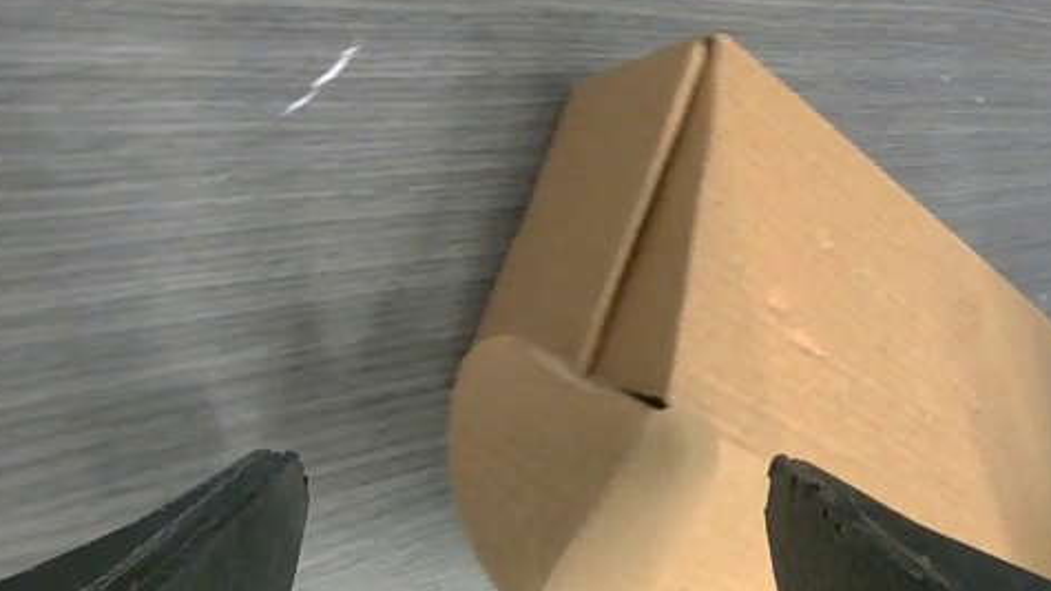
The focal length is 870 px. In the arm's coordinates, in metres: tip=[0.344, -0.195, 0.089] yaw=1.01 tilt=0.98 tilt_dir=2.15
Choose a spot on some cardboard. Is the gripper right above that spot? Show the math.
Cardboard: pixel (724, 295)
Going straight down, the gripper lands at: (438, 450)
Offset right in the image: about 0.046 m
Offset up in the image: about 0.032 m
Image right, in the arm's axes = (cos(yaw), sin(yaw)) = (cos(1.01), sin(1.01)) = (0.532, 0.847)
Image up, in the arm's axes = (-sin(yaw), cos(yaw)) = (-0.847, 0.532)
Move = offset right * image right + offset up * image up = 0.046 * (0.532, 0.847) + 0.032 * (-0.847, 0.532) = (-0.003, 0.056) m
Goal = tip + move = (0.344, -0.195) + (-0.003, 0.056) = (0.341, -0.139) m
Length of the move = sqrt((-0.003)^2 + 0.056^2) = 0.056 m
Lined up (within 0.02 m)? 0.056 >= 0.02, so no
